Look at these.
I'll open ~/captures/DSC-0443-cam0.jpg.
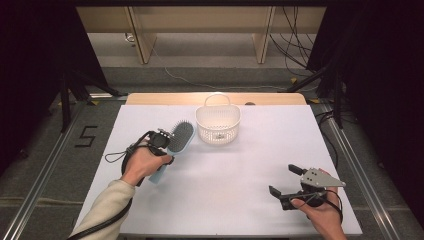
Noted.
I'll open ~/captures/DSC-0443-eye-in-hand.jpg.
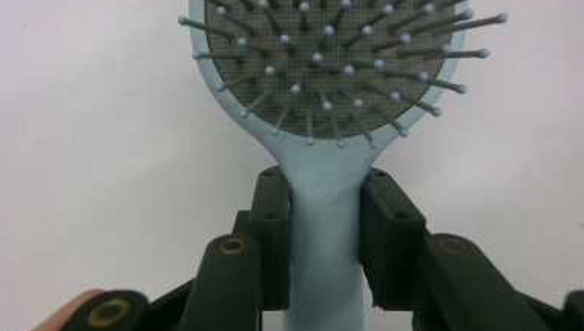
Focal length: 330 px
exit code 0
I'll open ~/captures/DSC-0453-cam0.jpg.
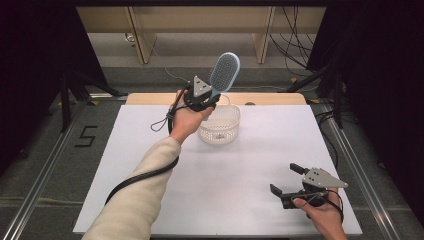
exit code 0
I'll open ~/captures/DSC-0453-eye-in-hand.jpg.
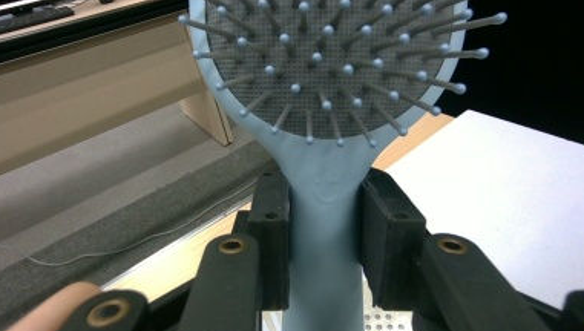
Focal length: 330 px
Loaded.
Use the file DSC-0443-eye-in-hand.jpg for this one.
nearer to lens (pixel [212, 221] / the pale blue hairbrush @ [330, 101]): the pale blue hairbrush @ [330, 101]
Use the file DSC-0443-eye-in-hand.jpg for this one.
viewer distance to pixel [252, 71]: 8.1cm
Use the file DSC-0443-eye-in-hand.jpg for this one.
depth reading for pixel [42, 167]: 16.5cm
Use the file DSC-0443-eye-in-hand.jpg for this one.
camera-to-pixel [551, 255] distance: 15.3cm
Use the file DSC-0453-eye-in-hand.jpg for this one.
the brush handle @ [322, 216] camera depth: 9.1cm
